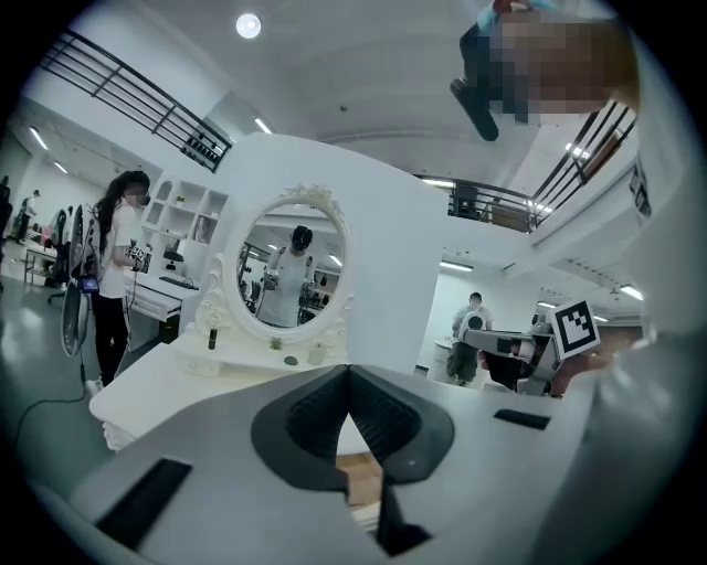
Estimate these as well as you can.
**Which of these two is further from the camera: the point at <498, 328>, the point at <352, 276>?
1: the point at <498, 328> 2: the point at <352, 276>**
1

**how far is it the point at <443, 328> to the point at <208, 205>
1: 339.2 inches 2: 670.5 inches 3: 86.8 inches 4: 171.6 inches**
4

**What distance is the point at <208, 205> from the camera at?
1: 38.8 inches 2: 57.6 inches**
2

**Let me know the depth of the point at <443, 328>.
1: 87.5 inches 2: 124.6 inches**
2

